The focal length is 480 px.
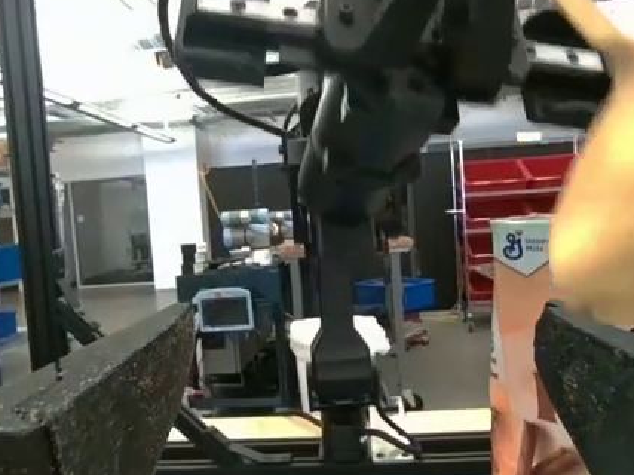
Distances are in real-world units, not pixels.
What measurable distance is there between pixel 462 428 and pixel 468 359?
2.918 meters

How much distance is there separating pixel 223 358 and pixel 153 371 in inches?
106.53

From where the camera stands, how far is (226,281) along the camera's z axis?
2562mm

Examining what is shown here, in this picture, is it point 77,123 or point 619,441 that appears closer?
point 619,441

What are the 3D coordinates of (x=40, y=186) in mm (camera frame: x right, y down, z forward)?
(-332, -62, 569)

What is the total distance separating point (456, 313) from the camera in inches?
154.93

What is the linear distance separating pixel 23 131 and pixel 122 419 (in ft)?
1.976

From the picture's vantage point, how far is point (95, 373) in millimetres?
70

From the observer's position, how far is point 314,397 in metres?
0.551

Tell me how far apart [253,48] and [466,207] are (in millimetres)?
3924

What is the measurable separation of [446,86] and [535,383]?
0.700ft

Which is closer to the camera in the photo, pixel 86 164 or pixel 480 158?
pixel 480 158

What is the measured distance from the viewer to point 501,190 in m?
3.909

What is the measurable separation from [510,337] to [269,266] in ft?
7.530

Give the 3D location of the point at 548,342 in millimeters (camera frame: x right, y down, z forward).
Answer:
(48, 22, 98)

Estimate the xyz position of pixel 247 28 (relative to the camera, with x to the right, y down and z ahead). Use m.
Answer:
(-0.029, -0.087, 0.198)

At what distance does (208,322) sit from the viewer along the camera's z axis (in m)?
2.538

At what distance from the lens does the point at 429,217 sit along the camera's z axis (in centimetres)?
398.9

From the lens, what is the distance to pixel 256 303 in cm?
256.9

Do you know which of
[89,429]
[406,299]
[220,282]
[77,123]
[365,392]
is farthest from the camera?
[77,123]

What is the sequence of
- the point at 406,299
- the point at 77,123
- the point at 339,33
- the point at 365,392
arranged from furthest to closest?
the point at 77,123
the point at 406,299
the point at 365,392
the point at 339,33

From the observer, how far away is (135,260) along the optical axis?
464.2cm

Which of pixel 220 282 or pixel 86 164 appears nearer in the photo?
pixel 220 282
